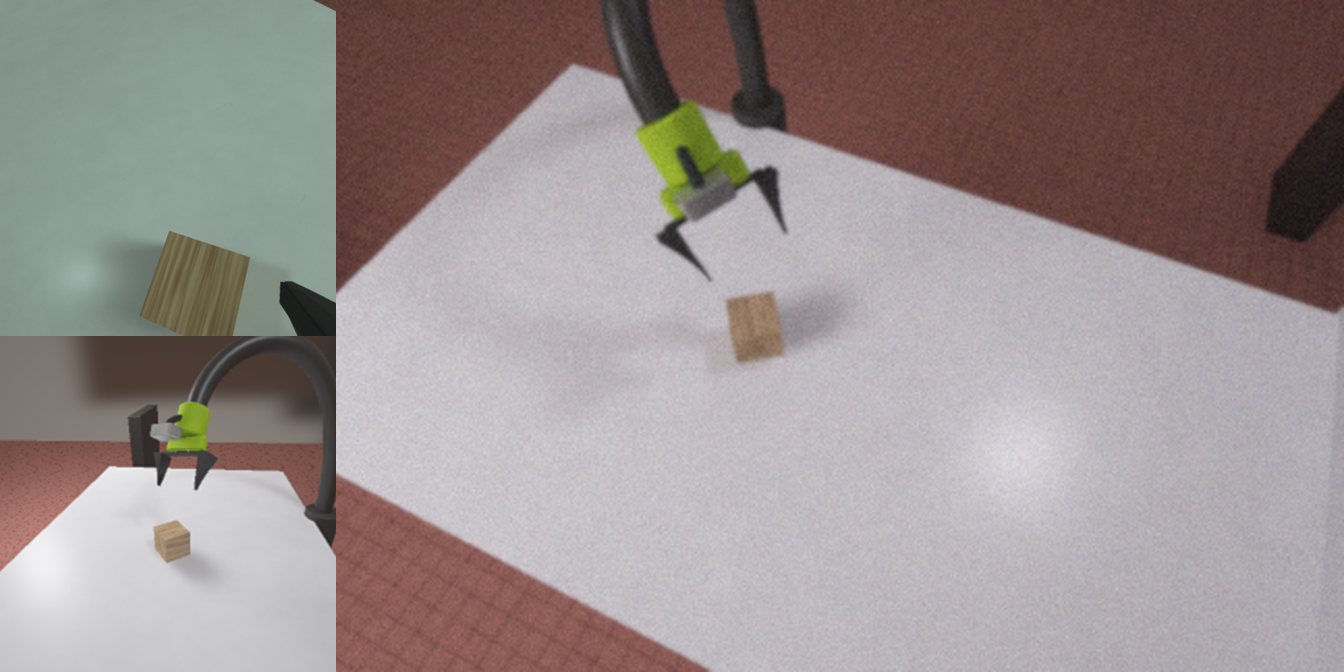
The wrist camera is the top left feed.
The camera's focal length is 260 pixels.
Work out which of pixel <272, 96> and the block at <195, 288> is closer to the camera.
block at <195, 288>
Work out how far pixel <299, 201> is from the camera's viewpoint. (Unit: millimeters)
256
Tell me if pixel <111, 60> is farther away than pixel <195, 186>.
yep
Tell me how much more distant pixel <264, 53> is than pixel <75, 262>. (Unit: millimeters)
81
Quick one: depth of pixel <107, 18>? (Unit: millimeters)
455
